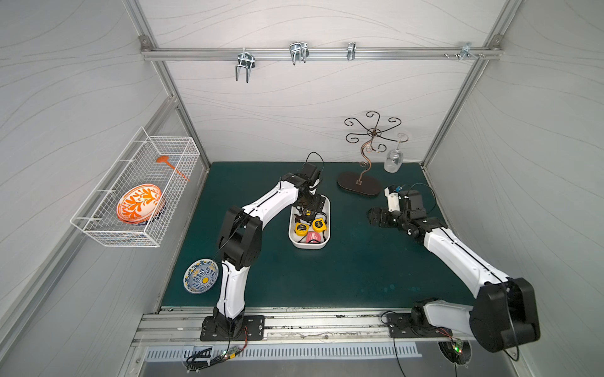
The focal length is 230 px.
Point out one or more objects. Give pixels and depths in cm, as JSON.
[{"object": "clear wine glass", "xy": [394, 159], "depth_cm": 96.6}, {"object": "right base cable", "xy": [385, 311], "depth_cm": 76.0}, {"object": "copper scroll glass stand", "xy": [350, 182], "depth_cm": 113.6}, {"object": "aluminium base rail", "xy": [404, 322], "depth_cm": 75.9}]
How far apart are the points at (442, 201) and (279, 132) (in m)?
0.872
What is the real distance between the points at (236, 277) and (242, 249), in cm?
9.4
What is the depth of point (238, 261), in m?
0.535
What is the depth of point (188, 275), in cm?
81.4
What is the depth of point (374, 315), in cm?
78.6
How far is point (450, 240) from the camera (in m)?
0.549
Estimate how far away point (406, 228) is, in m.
0.661
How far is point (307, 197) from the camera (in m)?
0.790
